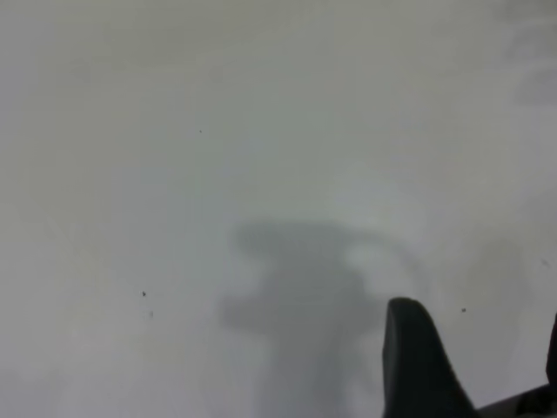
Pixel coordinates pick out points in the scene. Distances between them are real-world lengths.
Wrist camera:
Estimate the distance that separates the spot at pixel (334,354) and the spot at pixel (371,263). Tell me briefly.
~9.1 centimetres
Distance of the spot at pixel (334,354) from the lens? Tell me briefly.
49.5 centimetres, roughly.
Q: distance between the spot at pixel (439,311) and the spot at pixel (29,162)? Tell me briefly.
Estimated: 41.5 centimetres.
